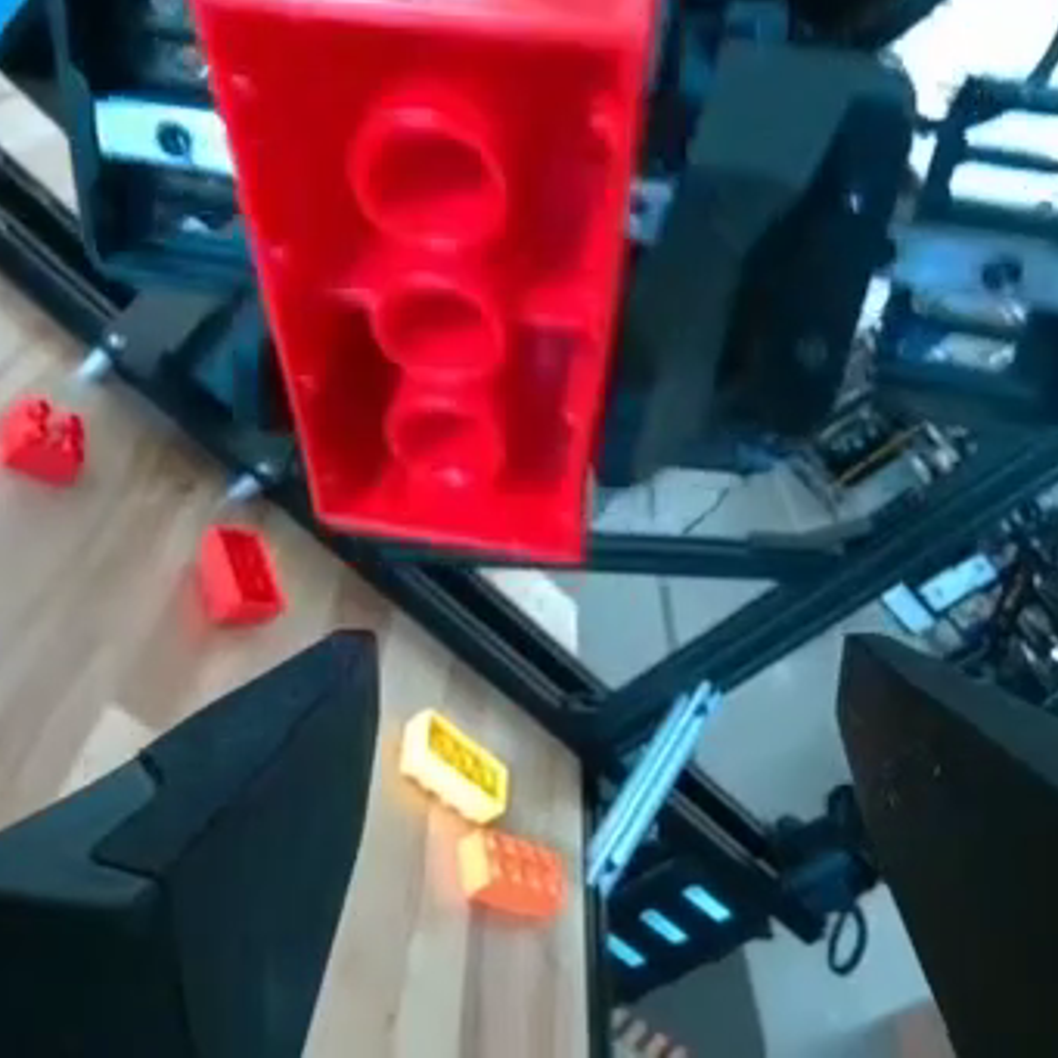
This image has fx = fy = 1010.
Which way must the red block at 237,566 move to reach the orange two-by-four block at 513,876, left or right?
right
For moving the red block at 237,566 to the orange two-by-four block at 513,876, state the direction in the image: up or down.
down
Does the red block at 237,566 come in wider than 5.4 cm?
no
